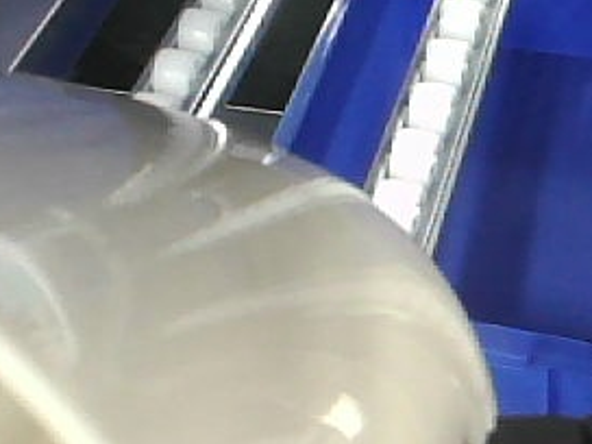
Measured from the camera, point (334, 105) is 36.0 inches away.
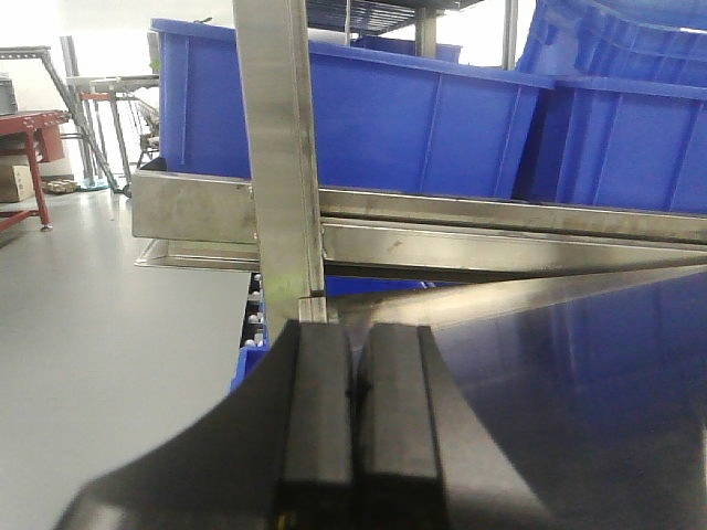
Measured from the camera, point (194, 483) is 2.5 inches away.
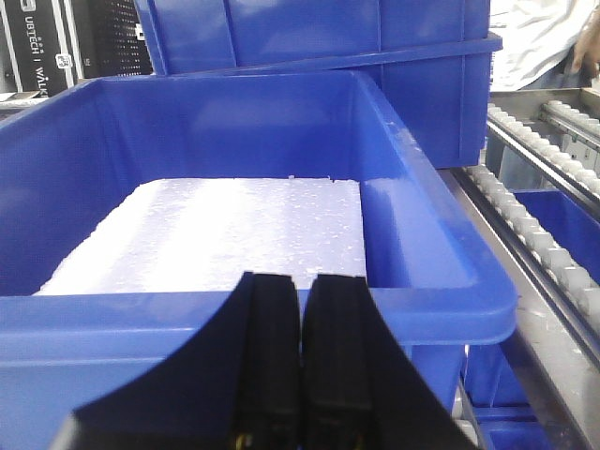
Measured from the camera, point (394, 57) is 23.2 inches away.
